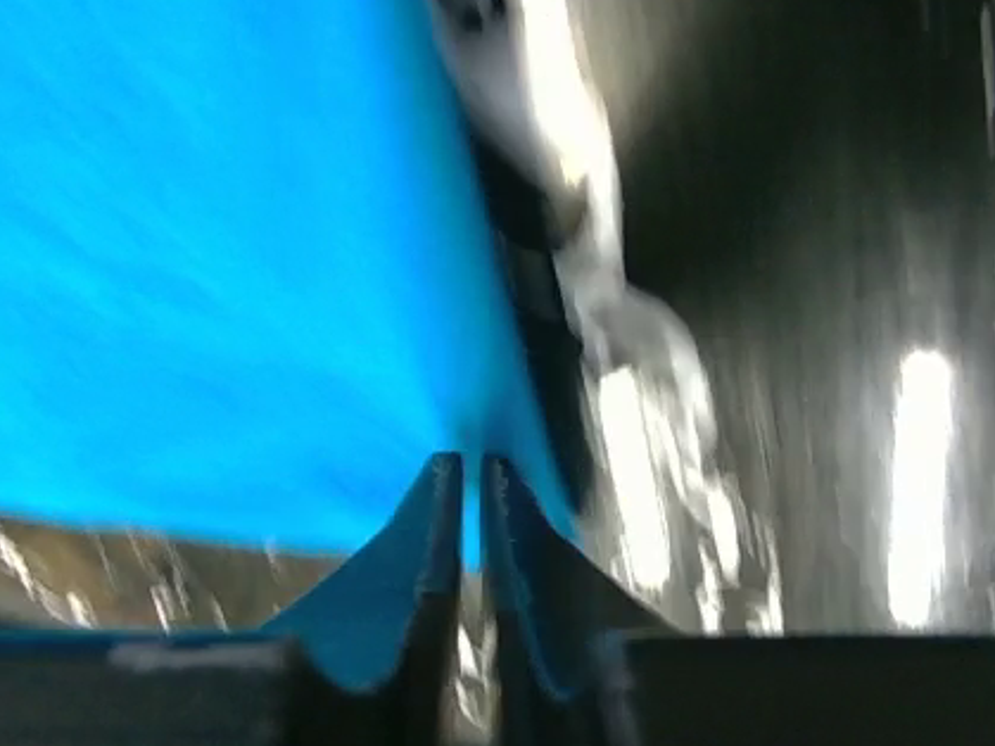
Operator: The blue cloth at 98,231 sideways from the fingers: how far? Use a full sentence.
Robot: The left-right offset of the blue cloth at 98,231 with respect to the end effector is 6.2 centimetres to the left.
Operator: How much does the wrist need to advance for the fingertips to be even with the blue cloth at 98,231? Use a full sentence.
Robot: Projected onto the approach axis, the distance from the fingertips to the blue cloth at 98,231 comes to 3.5 centimetres.
